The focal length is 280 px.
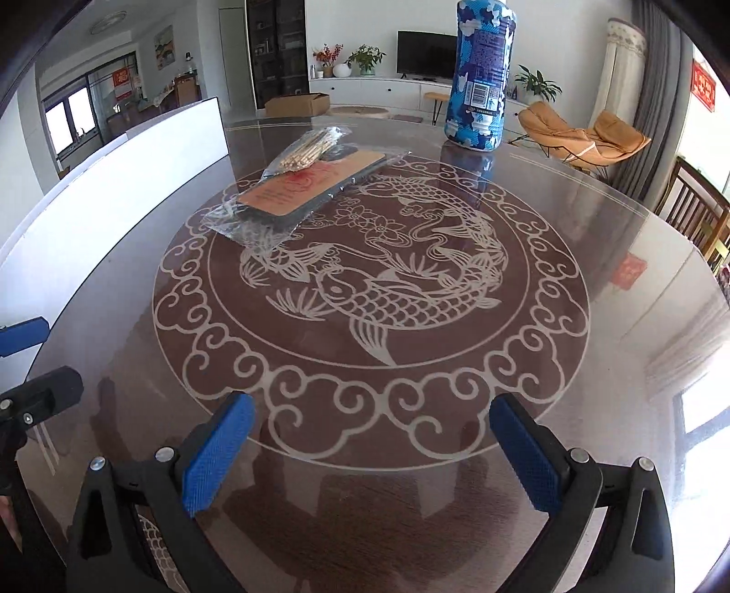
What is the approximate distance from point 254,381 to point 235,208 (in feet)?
0.565

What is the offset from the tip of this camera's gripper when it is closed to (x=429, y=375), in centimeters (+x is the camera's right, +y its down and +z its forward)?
(2.9, -0.5, 0.7)

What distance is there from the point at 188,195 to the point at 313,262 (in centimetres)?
23.0

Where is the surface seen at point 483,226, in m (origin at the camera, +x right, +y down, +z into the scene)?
(0.097, -0.074, 0.217)

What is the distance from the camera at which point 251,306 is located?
163 millimetres

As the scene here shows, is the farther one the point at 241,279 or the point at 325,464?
the point at 241,279

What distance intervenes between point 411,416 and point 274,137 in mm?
465

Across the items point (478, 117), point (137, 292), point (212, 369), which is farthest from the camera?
point (478, 117)

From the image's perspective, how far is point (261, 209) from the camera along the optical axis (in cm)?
21.0

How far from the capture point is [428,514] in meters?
0.095

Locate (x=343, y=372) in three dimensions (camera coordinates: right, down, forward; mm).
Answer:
(-13, 29, 138)

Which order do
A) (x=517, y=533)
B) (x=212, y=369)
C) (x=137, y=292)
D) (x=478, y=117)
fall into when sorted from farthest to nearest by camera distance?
(x=478, y=117) > (x=137, y=292) > (x=212, y=369) > (x=517, y=533)

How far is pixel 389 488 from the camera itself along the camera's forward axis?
103mm

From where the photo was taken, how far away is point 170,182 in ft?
0.879

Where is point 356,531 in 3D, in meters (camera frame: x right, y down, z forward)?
(-0.005, 0.091, 0.091)

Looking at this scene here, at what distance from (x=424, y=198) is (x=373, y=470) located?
22.4 cm

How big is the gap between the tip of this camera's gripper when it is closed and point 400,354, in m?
0.026

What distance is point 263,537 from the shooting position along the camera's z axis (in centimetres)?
8.6

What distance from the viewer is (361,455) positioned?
4.43 inches

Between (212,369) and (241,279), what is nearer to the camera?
(212,369)

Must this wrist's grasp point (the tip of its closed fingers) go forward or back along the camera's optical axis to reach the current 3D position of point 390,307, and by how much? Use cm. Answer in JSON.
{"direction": "forward", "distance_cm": 3.3}

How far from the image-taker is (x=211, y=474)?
0.067 m

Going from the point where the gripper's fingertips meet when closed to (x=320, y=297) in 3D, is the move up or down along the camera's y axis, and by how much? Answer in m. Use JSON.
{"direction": "up", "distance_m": 0.046}

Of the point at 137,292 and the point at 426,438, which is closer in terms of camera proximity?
the point at 426,438

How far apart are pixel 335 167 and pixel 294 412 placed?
0.236 metres

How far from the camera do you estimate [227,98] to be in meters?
3.110

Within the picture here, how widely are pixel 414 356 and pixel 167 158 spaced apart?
1.214ft
